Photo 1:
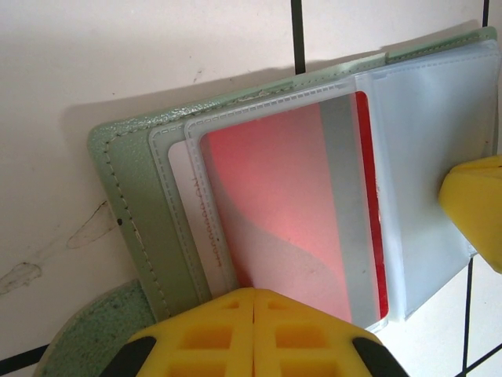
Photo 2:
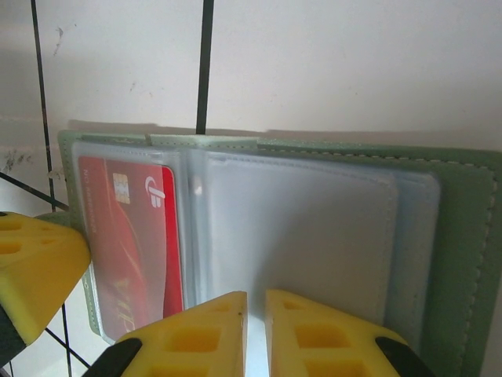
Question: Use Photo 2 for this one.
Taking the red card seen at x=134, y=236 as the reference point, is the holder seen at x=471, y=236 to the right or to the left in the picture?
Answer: right

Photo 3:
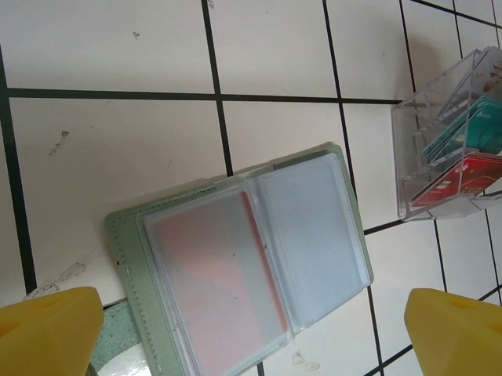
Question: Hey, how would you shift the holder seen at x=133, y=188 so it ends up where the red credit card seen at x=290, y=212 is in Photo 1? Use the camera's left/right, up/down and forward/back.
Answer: right by 4.1 cm; down by 0.7 cm; forward by 1.8 cm

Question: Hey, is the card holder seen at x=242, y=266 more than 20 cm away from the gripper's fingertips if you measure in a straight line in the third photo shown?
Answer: no

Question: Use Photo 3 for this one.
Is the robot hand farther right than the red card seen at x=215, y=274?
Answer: yes

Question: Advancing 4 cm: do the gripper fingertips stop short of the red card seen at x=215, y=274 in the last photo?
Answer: yes

